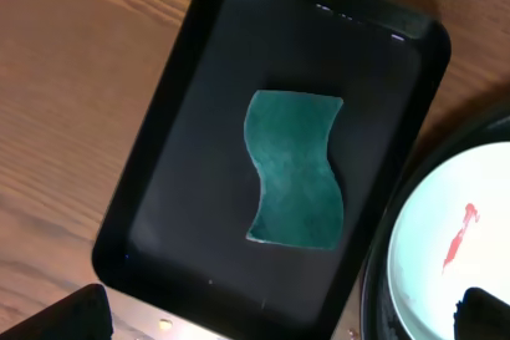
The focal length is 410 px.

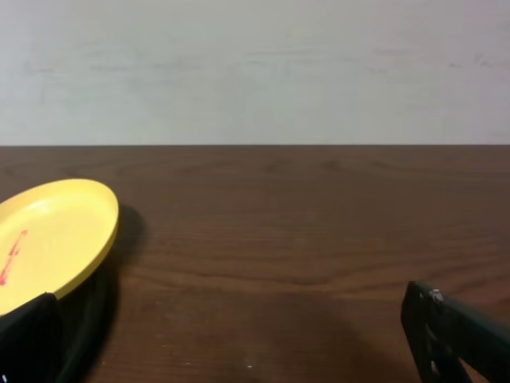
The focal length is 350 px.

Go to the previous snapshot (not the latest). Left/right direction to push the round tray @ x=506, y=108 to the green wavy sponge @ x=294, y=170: left.
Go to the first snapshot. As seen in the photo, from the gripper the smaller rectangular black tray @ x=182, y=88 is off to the left.
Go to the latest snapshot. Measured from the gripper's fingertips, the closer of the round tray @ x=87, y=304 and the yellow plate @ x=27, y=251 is the round tray.
